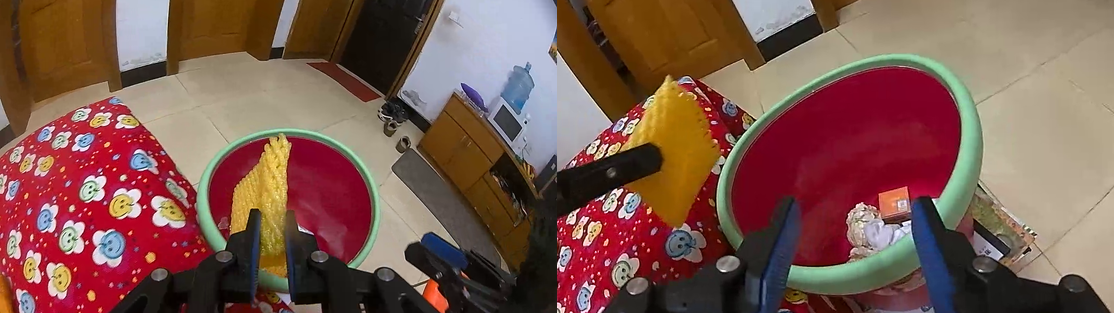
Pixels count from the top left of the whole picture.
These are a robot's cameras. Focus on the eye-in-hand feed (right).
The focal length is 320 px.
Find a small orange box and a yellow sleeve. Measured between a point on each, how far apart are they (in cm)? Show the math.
Small orange box: pixel (894, 202), depth ≈ 43.8 cm
Yellow sleeve: pixel (676, 147), depth ≈ 18.7 cm
Gap in the image plane ≈ 19.8 cm
Depth gap = 43.8 - 18.7 = 25.1 cm
Straight-line distance = √(gap in the image plane² + depth gap²) = √(19.8² + 25.1²) = 32.0 cm
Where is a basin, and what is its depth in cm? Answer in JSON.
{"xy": [967, 157], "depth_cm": 20.8}
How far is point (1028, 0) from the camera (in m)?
1.339
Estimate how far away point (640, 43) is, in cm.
158.1
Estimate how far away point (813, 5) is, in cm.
158.3
